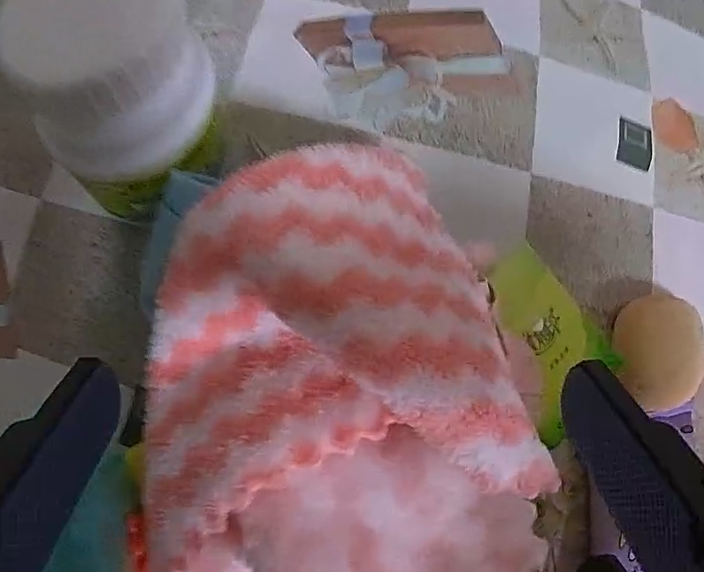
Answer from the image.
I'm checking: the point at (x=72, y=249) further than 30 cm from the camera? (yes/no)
no

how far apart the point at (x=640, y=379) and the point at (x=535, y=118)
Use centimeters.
~12.4 cm

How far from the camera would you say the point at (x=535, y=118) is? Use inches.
~8.9 in

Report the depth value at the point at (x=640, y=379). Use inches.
~7.8 in

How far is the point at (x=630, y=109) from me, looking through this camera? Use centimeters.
~23.4 cm

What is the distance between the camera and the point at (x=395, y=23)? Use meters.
~0.228 m

